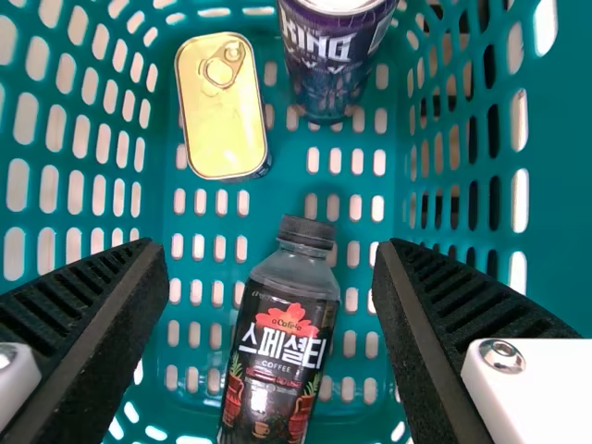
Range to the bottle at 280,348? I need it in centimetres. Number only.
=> 22.4
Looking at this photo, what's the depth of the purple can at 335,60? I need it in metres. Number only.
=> 0.175
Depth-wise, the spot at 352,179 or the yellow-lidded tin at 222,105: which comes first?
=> yellow-lidded tin at 222,105
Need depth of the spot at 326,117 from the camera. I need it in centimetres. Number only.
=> 26.5
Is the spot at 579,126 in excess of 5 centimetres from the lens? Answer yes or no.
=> yes
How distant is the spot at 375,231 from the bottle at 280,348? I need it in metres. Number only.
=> 0.122
